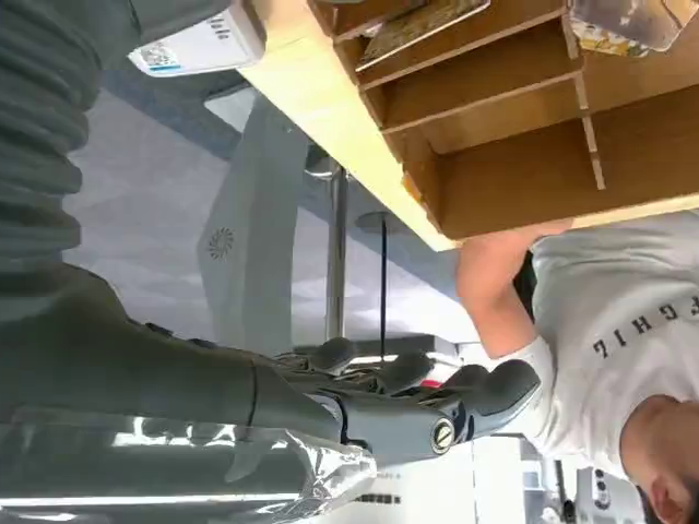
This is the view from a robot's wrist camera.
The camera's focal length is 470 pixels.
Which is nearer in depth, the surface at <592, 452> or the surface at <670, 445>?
the surface at <670, 445>
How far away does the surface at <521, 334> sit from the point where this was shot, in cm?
73.6 cm
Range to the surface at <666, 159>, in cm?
22.5 cm
